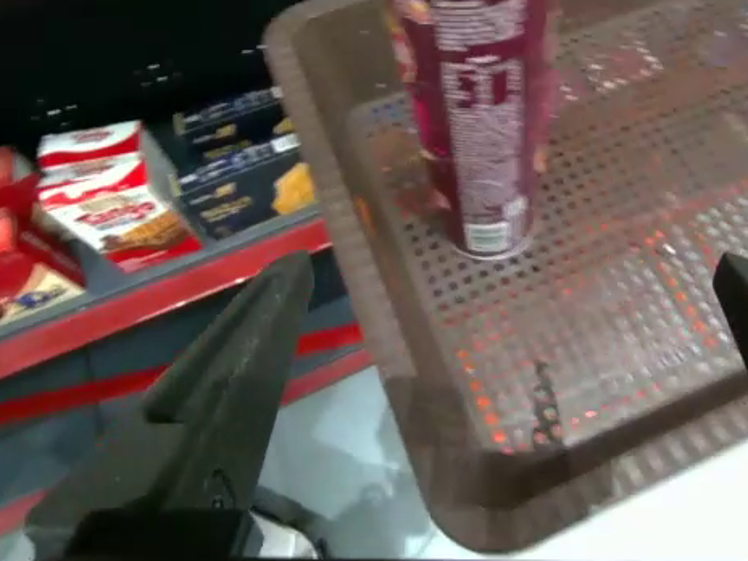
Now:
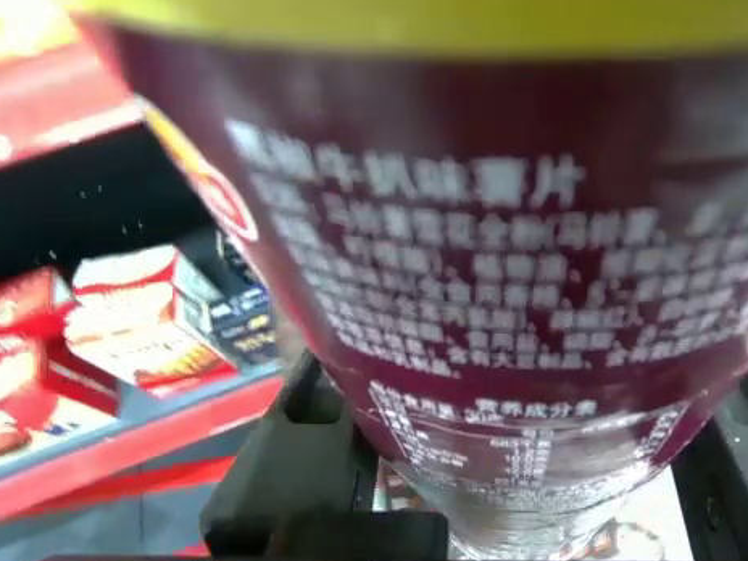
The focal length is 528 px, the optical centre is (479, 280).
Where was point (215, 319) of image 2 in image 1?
[183, 186]
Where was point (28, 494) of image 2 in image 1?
[1, 366]
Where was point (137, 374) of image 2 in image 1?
[107, 241]
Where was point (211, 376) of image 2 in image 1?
[176, 251]
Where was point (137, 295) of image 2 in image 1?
[105, 163]
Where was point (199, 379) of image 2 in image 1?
[165, 252]
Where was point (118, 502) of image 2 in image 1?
[72, 411]
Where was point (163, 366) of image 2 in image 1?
[133, 233]
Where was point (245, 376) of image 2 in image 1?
[210, 251]
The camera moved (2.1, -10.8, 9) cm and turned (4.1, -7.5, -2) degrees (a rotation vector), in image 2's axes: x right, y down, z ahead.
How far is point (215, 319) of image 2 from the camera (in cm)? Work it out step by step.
Match in image 1: (183, 186)
Lens distortion: small
Without the rotation = (183, 186) rotated by (-4.1, 7.5, 2) degrees = (273, 221)
Shift in y = 221 − 319 = -98 px
Pixels from centre = 221 − 280 = -59 px
Depth = (focal length × move down − pixels from centre × move ahead) ÷ shift = (528 × (-10.8) − (-59) × 9) ÷ (-98) = (-5702.4 − (-531)) ÷ (-98) = -5171.4 ÷ (-98) = 52.8 cm
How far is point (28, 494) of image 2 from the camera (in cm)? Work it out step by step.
Match in image 1: (1, 366)
Lens distortion: small
Without the rotation = (1, 366) rotated by (-4.1, 7.5, 2) degrees = (106, 380)
Shift in y = 380 − 494 = -114 px
Pixels from centre = 380 − 280 = 100 px
Depth = (focal length × move down − pixels from centre × move ahead) ÷ shift = (528 × (-10.8) − 100 × 9) ÷ (-114) = (-5702.4 − 900) ÷ (-114) = -6602.4 ÷ (-114) = 57.9 cm
